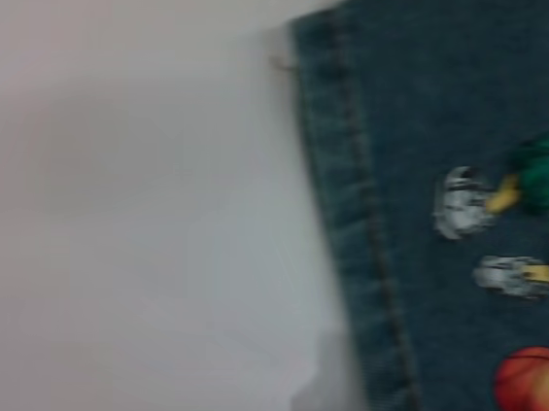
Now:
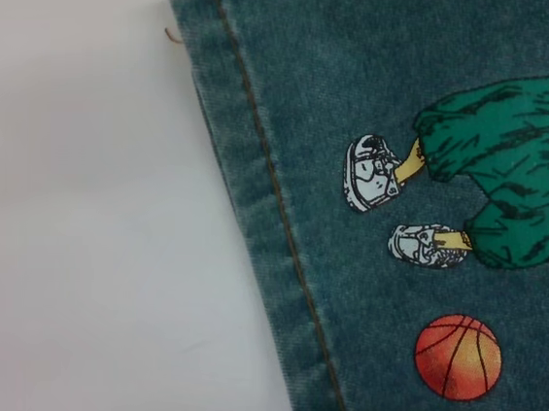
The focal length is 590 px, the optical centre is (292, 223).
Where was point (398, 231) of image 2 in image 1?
[486, 261]
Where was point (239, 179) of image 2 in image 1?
[335, 202]
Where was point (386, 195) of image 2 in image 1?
[475, 225]
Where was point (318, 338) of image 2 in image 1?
[401, 363]
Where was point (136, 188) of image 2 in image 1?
[231, 202]
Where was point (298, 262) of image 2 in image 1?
[385, 286]
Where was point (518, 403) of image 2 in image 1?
out of view
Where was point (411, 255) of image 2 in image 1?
[497, 285]
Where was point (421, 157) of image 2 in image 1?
[515, 190]
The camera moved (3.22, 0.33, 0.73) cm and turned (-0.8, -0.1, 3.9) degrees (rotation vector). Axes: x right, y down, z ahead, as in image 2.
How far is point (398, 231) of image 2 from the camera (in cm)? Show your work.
Match in image 1: (486, 261)
Lens distortion: small
Without the rotation = (486, 261) rotated by (0.8, 0.1, -3.9) degrees = (489, 239)
Disparity in x = 489 - 398 = 91 px
Pixels from centre = 489 - 292 = 197 px
Depth = (focal length * move right - pixels from centre * move ahead) / disparity = (590 * 3.22 - 197 * 0.73) / 91 = (1899.8 - 143.81) / 91 = 1755.99 / 91 = 19.3 cm
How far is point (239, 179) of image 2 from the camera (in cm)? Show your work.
Match in image 1: (335, 202)
Lens distortion: small
Without the rotation = (335, 202) rotated by (0.8, 0.1, -3.9) degrees = (334, 191)
Disparity in x = 334 - 239 = 95 px
Pixels from centre = 334 - 292 = 42 px
Depth = (focal length * move right - pixels from centre * move ahead) / disparity = (590 * 3.22 - 42 * 0.73) / 95 = (1899.8 - 30.66) / 95 = 1869.14 / 95 = 19.7 cm
